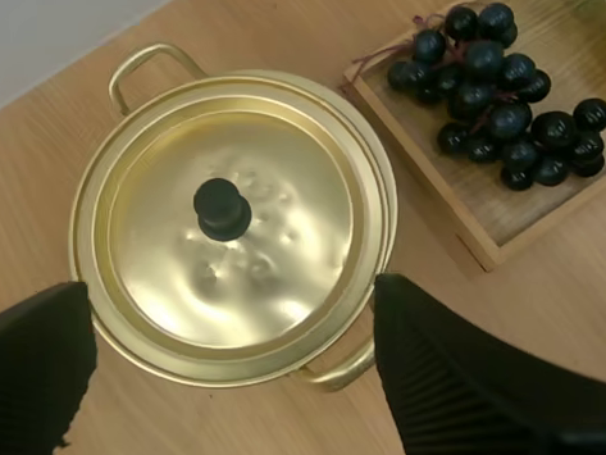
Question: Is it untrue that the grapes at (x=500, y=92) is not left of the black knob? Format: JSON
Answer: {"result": "no"}

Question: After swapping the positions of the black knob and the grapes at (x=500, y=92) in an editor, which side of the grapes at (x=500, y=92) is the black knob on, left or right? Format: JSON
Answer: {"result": "right"}

